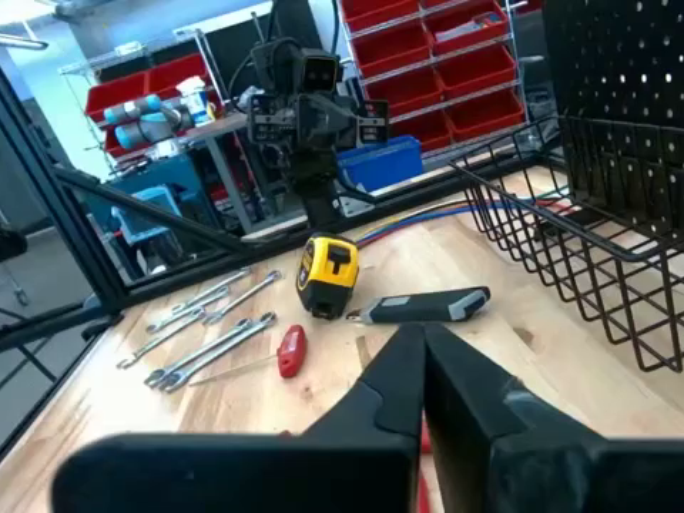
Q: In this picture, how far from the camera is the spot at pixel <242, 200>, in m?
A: 2.765m
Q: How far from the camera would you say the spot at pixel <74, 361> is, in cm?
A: 63.8cm
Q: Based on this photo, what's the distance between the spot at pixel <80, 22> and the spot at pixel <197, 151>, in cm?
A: 255.7cm
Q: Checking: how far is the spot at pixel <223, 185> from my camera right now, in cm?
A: 296.5cm
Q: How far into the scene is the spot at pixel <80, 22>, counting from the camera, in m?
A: 4.192m
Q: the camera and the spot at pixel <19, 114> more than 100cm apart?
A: no
